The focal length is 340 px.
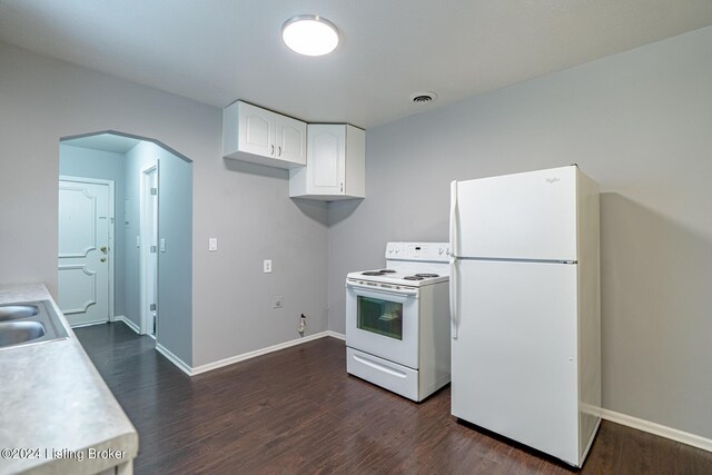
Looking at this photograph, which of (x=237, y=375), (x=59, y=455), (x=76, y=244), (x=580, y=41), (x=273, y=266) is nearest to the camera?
(x=59, y=455)

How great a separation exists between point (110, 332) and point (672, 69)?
19.6 feet

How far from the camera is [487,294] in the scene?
6.73 ft

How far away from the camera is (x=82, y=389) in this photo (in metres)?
0.72

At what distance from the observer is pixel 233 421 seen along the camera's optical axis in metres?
2.21

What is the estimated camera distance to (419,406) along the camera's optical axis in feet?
7.98

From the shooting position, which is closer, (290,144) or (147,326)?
(290,144)

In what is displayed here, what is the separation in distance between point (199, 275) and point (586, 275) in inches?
115

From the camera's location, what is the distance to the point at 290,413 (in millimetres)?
2311

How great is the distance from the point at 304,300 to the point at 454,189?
7.70 feet

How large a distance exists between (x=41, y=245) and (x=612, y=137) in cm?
389

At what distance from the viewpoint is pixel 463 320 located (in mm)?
2162

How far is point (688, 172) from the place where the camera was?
6.61 feet

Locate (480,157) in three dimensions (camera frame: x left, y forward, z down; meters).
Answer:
(-1.06, 2.87, -0.68)

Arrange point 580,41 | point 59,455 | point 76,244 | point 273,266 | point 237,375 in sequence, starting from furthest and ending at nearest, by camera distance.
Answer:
point 76,244 > point 273,266 > point 237,375 > point 580,41 > point 59,455

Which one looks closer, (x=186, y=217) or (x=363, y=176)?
(x=186, y=217)

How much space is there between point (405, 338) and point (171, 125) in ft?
8.55

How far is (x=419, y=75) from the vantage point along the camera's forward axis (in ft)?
8.21

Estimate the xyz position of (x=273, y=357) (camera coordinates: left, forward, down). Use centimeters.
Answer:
(83, 338, 121)

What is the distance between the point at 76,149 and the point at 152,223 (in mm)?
1692

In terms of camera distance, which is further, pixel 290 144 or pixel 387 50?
pixel 290 144

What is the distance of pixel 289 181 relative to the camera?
3.72 metres

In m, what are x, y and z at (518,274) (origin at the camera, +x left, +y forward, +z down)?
(-0.94, 1.93, 0.21)
